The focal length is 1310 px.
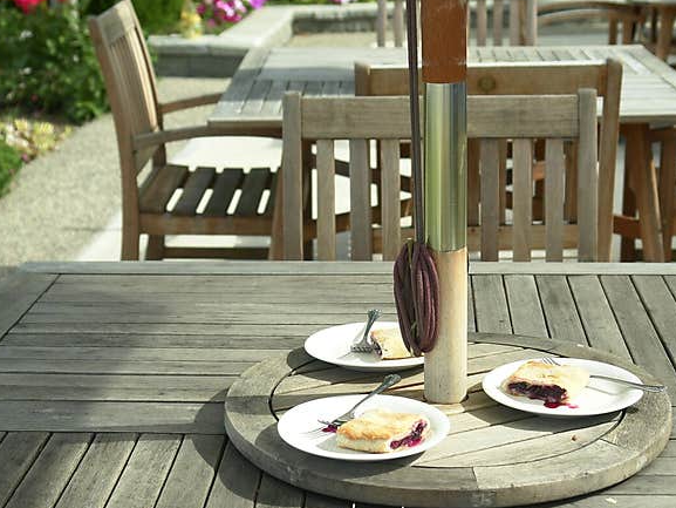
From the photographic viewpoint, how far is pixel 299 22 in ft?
35.8

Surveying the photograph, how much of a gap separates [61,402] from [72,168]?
4.78 m

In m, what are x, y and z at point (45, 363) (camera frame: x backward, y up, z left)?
(-1.84, -0.15, 0.41)

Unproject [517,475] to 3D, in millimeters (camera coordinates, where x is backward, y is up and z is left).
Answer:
(-1381, -236, -191)

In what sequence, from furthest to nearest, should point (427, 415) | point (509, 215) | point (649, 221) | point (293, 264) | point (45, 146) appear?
point (45, 146), point (509, 215), point (649, 221), point (293, 264), point (427, 415)

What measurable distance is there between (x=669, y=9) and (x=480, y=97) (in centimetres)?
416

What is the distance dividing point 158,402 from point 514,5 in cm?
429

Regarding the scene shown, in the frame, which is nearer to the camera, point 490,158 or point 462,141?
point 462,141

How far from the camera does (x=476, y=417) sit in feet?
5.11

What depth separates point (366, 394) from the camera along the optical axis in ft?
5.29

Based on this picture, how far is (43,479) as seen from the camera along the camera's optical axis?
1471 millimetres

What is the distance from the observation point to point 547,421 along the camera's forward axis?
5.04 feet

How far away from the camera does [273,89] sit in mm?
4137

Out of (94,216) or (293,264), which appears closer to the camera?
(293,264)

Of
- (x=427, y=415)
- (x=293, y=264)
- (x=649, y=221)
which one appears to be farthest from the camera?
(x=649, y=221)

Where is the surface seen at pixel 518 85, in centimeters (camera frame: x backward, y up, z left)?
(-301, 39, -42)

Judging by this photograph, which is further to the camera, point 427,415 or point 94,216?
point 94,216

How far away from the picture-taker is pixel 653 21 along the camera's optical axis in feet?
23.8

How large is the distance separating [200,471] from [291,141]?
115 centimetres

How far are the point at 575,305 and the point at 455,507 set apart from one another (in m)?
0.78

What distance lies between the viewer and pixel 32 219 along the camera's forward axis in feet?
17.7

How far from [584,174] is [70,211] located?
11.3 feet

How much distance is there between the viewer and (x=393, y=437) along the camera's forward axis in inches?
56.1
